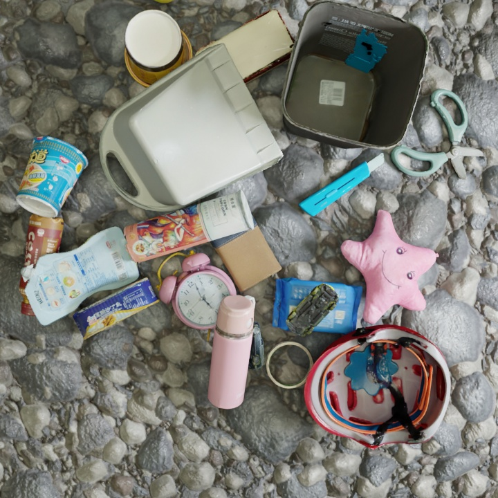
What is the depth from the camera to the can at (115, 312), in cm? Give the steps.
Edges: (77, 327), (152, 289)
Actual span parallel to the image plane ≈ 14.6 cm
Span in the image = sqrt((152 - 77)^2 + (327 - 289)^2) = 84 px
Focal length ≈ 630 px
Distance from the camera = focal length * actual span / span in the image = 630 * 14.6 / 84 = 109.5 cm
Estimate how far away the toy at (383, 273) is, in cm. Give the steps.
Edges: (381, 209), (414, 310)
Actual span parallel to the image plane ≈ 19.0 cm
Span in the image = sqrt((414 - 381)^2 + (310 - 209)^2) = 106 px
Distance from the camera = focal length * actual span / span in the image = 630 * 19.0 / 106 = 112.9 cm
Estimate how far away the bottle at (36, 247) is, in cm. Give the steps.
Edges: (47, 217), (31, 315)
Actual span parallel to the image plane ≈ 17.4 cm
Span in the image = sqrt((47 - 31)^2 + (315 - 217)^2) = 99 px
Distance from the camera = focal length * actual span / span in the image = 630 * 17.4 / 99 = 110.7 cm
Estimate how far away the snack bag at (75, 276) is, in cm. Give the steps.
Edges: (28, 299), (127, 249)
Actual span parallel to the image plane ≈ 19.1 cm
Span in the image = sqrt((127 - 28)^2 + (299 - 249)^2) = 111 px
Distance from the camera = focal length * actual span / span in the image = 630 * 19.1 / 111 = 108.4 cm
